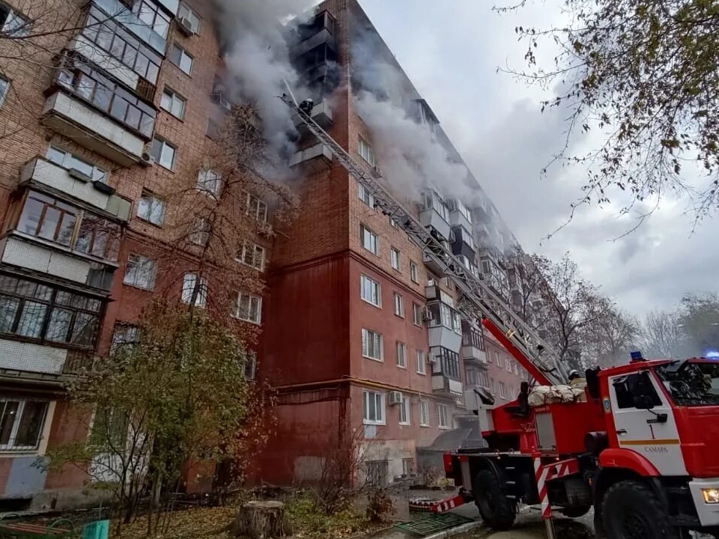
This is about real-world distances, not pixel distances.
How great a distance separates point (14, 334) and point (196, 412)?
6880 millimetres

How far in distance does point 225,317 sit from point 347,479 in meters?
5.95

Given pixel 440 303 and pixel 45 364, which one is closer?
pixel 45 364

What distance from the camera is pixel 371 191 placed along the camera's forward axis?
17.9 meters

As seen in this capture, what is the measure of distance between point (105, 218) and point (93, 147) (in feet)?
9.55

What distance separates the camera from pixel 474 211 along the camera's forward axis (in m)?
36.1

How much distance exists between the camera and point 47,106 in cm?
1512

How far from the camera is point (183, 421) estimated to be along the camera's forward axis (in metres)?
9.62

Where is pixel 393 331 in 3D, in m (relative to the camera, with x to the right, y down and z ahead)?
(1.70, 2.99, 21.56)

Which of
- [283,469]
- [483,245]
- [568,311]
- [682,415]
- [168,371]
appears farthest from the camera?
[483,245]

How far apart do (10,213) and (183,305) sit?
6364 millimetres

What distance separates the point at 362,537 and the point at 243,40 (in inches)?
919

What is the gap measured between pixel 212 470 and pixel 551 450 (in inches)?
461

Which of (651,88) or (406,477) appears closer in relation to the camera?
(651,88)

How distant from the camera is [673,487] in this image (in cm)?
610

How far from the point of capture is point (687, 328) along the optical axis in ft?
158

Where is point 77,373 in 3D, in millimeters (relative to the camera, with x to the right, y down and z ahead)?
(-8239, 3055, 13310)

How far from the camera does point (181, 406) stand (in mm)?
9536

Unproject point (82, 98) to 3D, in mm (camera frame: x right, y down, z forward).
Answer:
(-9544, -5935, 15616)

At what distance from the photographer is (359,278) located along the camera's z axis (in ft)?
65.3

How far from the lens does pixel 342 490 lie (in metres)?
11.6

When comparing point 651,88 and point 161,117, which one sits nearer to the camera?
point 651,88

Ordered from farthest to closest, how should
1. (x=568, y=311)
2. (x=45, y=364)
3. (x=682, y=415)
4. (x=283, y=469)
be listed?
(x=568, y=311), (x=283, y=469), (x=45, y=364), (x=682, y=415)
